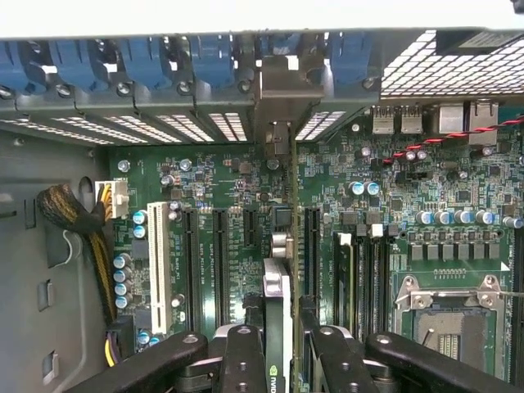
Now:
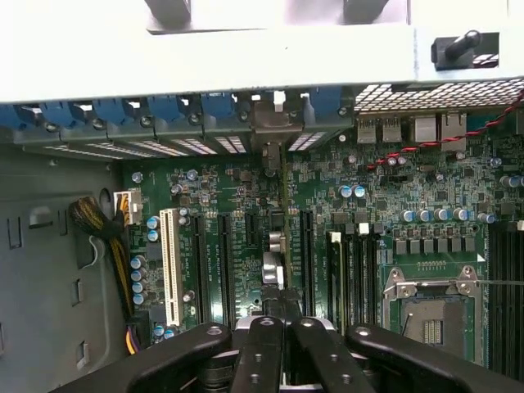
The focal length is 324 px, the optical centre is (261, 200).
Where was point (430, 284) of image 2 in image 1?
[448, 294]
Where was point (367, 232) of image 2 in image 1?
[380, 234]
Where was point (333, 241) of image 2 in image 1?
[342, 243]
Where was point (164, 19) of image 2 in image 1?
out of view
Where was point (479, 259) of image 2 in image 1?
[503, 268]
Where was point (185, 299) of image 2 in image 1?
[174, 303]
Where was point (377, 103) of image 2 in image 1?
[401, 85]
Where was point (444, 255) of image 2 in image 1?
[465, 262]
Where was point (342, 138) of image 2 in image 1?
[355, 128]
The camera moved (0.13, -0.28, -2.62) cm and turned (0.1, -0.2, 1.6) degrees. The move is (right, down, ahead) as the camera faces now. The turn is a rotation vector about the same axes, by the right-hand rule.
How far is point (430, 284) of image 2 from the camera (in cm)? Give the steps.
In image 1: (448, 294)
Lens distortion: small
Without the rotation = (448, 294) rotated by (-0.1, 0.2, -1.6) degrees = (452, 290)
Disparity in x = 452 - 430 = 22 px
Pixels from centre = 452 - 261 = 191 px
Depth = (focal length * move right - pixels from centre * move ahead) / disparity = (324 * 0.13 - 191 * (-2.62)) / 22 = (42.12 - (-500.42)) / 22 = 542.54 / 22 = 24.7 cm
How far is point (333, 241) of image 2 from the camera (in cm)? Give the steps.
In image 1: (342, 243)
Lens distortion: small
Without the rotation = (342, 243) rotated by (-0.1, 0.2, -1.6) degrees = (344, 241)
Disparity in x = 344 - 333 = 11 px
Pixels from centre = 344 - 261 = 83 px
Depth = (focal length * move right - pixels from centre * move ahead) / disparity = (324 * 0.13 - 83 * (-2.62)) / 11 = (42.12 - (-217.46)) / 11 = 259.58 / 11 = 23.6 cm
